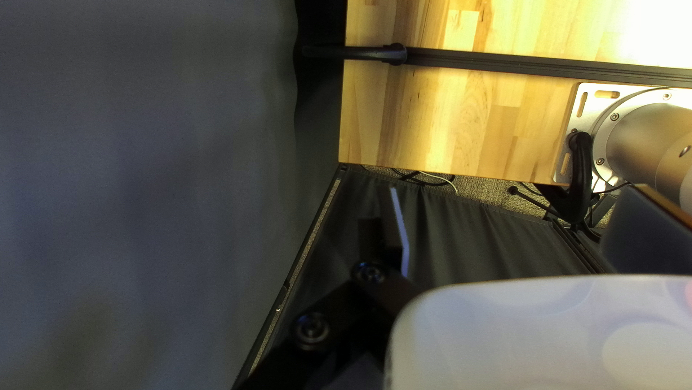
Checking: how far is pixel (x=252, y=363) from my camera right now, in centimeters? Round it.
59 cm or so.
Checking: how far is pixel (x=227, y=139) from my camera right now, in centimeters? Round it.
44 cm or so.
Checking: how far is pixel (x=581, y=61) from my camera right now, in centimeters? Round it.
45 cm or so.
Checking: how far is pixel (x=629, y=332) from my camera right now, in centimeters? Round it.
7 cm or so.
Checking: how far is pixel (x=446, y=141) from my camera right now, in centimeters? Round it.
51 cm or so.
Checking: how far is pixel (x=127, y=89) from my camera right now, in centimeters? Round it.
29 cm or so.
